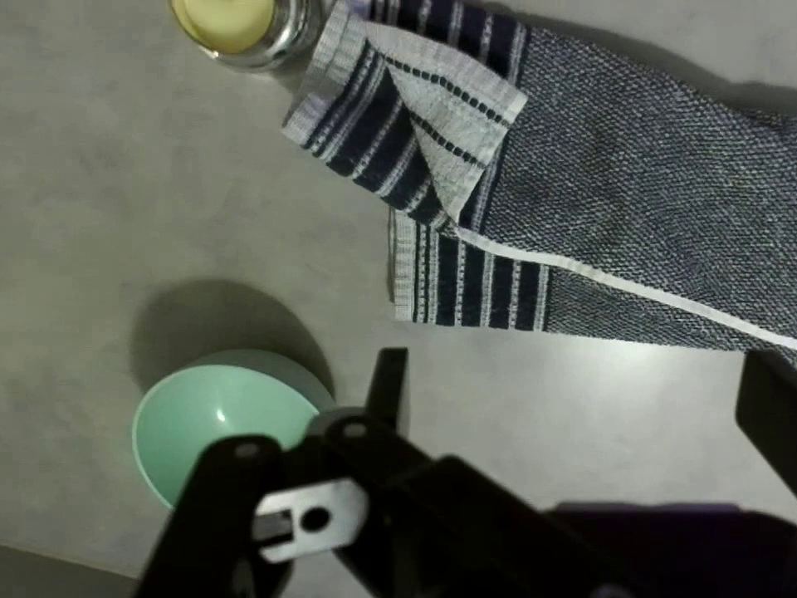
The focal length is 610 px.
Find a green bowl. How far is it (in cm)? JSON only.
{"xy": [215, 423], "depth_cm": 50.3}
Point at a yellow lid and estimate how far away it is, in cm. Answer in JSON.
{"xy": [240, 26], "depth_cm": 33.1}
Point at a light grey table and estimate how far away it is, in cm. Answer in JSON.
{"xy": [58, 208], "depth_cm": 45.3}
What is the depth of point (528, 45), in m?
0.372
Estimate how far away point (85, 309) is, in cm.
48.5
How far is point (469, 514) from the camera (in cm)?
8.6
